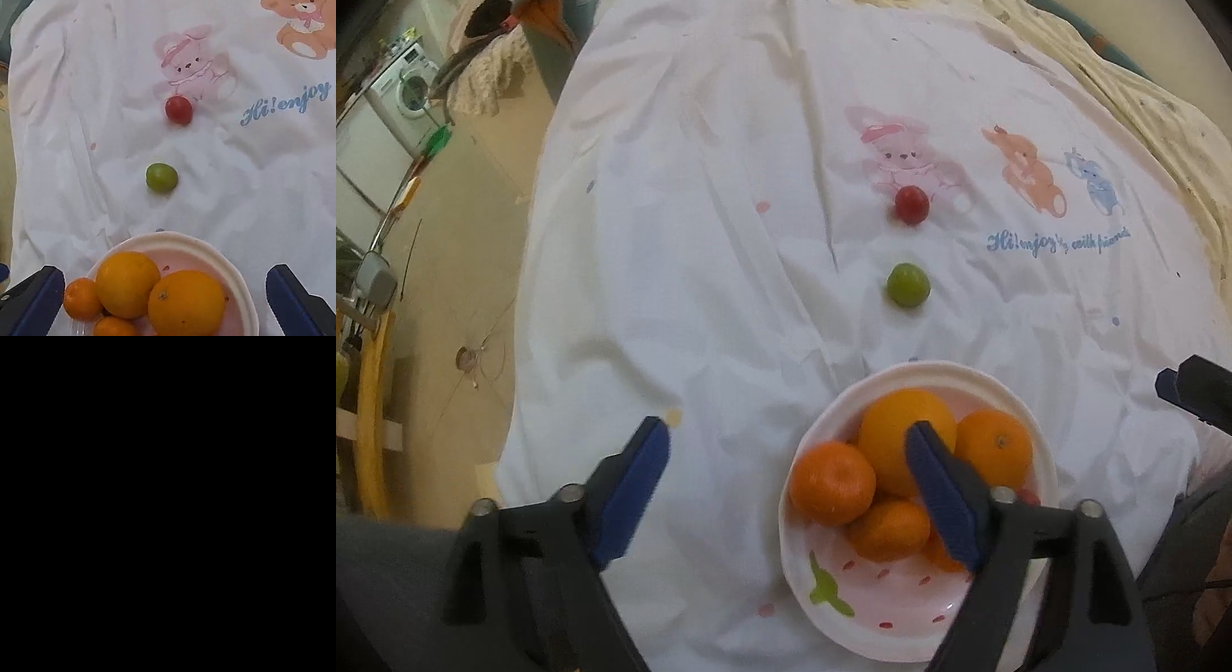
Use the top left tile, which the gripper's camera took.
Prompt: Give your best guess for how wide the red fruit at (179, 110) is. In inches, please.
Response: Around 1.3 inches

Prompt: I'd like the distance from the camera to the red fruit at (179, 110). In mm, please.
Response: Around 306 millimeters

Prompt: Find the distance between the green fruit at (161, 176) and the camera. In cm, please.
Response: Around 28.8 centimeters

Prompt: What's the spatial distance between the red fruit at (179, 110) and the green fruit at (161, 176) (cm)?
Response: Around 8.0 centimeters

